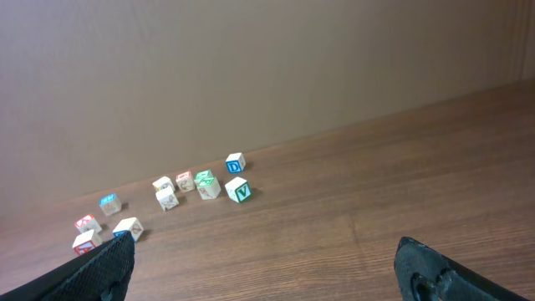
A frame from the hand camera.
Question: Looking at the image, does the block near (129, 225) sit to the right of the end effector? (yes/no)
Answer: no

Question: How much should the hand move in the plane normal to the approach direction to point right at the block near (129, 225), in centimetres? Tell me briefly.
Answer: Shift 22.3 cm left and 22.3 cm down.

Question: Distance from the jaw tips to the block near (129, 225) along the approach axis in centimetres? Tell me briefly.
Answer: 27.5 cm from the fingertips.

